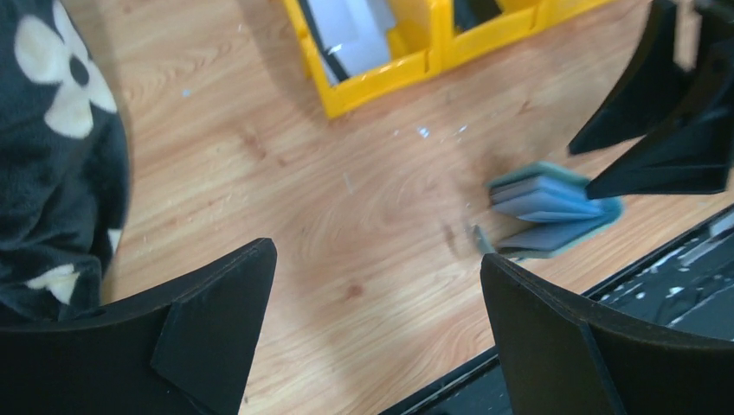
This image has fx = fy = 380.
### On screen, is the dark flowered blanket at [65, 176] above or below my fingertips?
above

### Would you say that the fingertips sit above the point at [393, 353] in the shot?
yes

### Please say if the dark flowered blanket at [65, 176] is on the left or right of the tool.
left

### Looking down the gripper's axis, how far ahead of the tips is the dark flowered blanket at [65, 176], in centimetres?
11 cm

